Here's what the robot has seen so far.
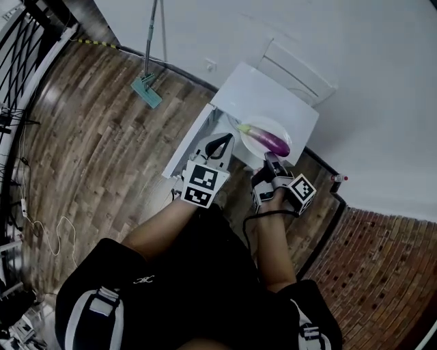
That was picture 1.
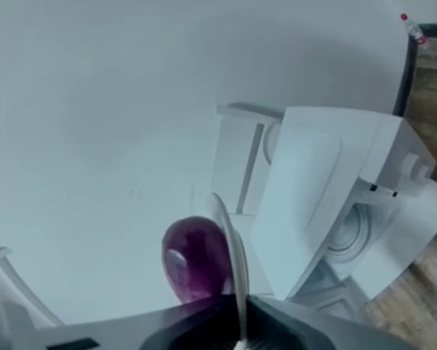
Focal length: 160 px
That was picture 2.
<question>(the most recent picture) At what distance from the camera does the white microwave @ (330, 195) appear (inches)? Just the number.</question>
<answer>8.7</answer>
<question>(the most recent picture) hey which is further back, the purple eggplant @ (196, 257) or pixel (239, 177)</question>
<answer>pixel (239, 177)</answer>
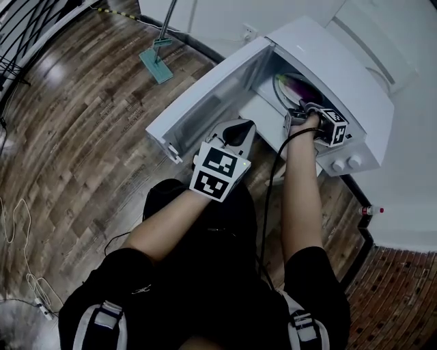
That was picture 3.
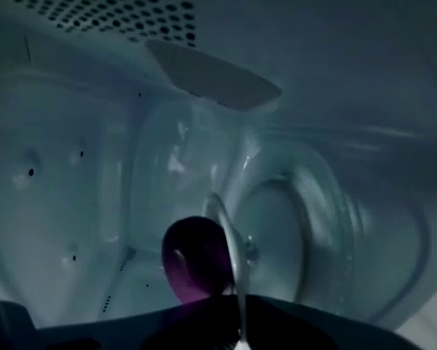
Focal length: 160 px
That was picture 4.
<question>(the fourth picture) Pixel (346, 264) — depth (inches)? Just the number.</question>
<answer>2.6</answer>
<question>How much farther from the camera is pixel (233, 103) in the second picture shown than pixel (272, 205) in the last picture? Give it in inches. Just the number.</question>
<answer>11.7</answer>
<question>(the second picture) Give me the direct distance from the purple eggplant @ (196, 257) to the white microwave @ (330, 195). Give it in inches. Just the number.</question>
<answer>9.3</answer>
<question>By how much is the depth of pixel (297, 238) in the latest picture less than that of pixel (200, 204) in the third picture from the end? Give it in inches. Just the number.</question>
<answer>17.2</answer>
